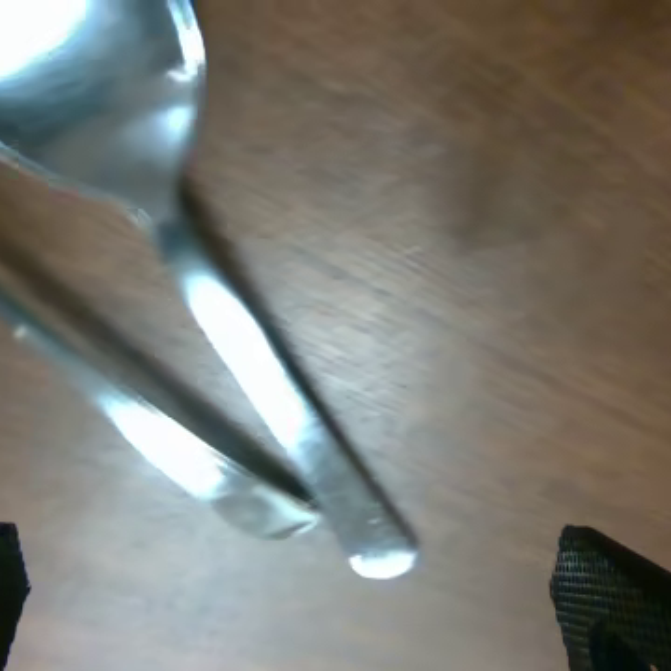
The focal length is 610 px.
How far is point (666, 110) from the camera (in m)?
0.101
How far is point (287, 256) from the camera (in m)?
0.115
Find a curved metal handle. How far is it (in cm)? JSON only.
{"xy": [371, 532], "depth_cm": 16.2}
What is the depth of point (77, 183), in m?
0.104
